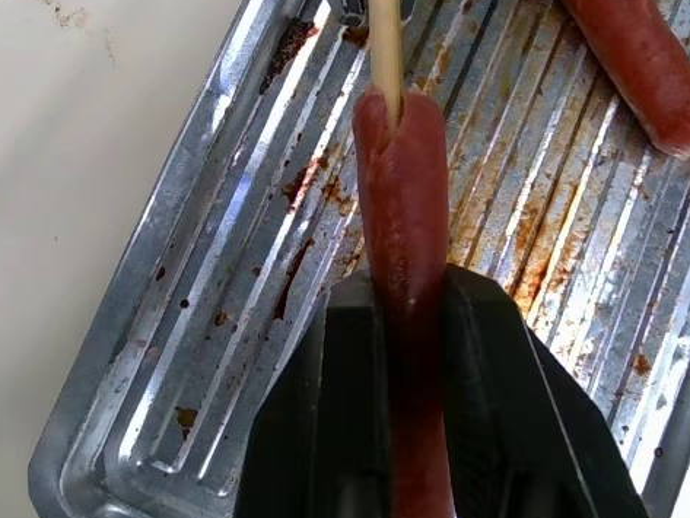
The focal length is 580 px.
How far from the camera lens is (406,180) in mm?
82

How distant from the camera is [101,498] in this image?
134 mm

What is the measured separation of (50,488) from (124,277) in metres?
0.047

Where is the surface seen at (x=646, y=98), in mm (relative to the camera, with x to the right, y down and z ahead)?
(73, -39, 132)

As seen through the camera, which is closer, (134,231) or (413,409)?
(413,409)

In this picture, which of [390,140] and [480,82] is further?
[480,82]

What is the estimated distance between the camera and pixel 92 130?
0.475 feet

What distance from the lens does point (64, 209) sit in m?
0.143

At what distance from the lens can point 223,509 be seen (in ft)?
0.447

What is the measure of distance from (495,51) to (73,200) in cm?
11.2

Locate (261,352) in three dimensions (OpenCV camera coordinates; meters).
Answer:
(-0.020, 0.022, 0.139)

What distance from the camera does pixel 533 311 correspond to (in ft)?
0.466

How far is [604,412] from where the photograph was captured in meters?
0.138

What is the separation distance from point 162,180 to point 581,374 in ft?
0.362

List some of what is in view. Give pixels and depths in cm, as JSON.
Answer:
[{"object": "sausage", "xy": [403, 200], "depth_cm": 8.3}]

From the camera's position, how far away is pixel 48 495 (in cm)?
12.9
